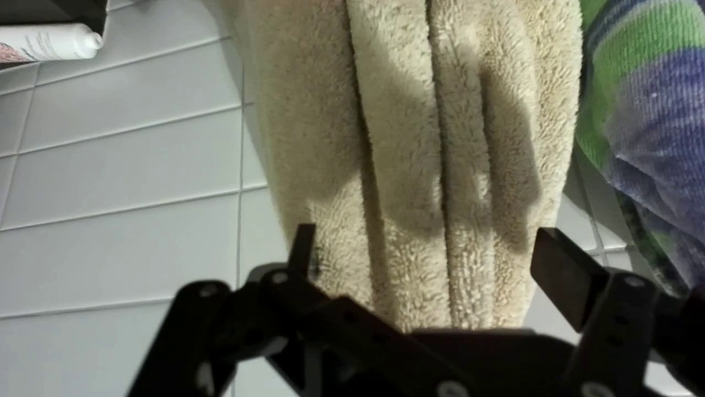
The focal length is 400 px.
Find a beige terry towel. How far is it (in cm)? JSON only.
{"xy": [417, 90], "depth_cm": 15.5}
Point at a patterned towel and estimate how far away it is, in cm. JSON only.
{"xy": [640, 135], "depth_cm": 16.3}
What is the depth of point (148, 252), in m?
0.30
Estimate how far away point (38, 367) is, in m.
0.29
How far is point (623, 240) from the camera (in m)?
0.23
